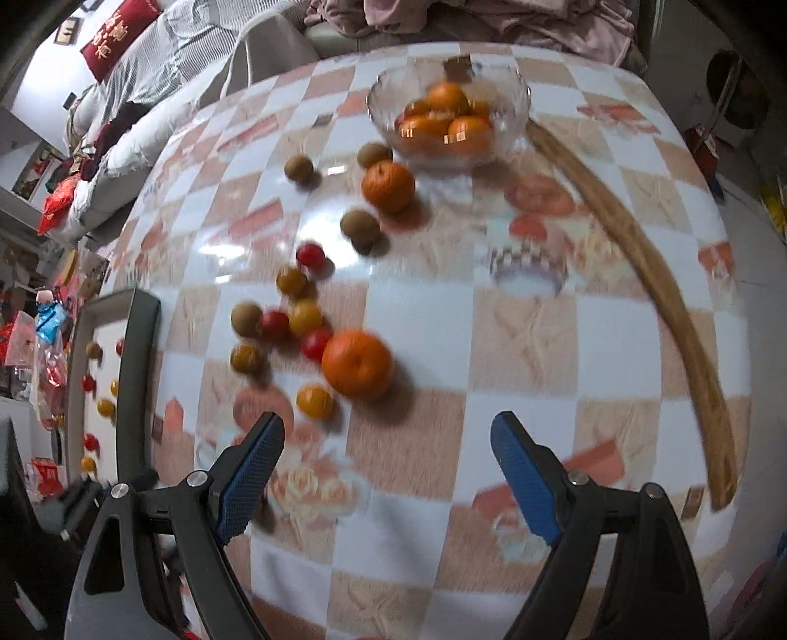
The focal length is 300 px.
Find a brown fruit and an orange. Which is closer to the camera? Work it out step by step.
Brown fruit: at (244, 316), depth: about 18.7 cm
Orange: at (356, 361), depth: about 15.0 cm
Comparison: 15.0 < 18.7
Answer: orange
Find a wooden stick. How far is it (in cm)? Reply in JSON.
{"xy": [621, 227], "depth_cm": 14.9}
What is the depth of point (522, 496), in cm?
8.0
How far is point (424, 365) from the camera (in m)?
0.173
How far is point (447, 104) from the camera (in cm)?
18.7
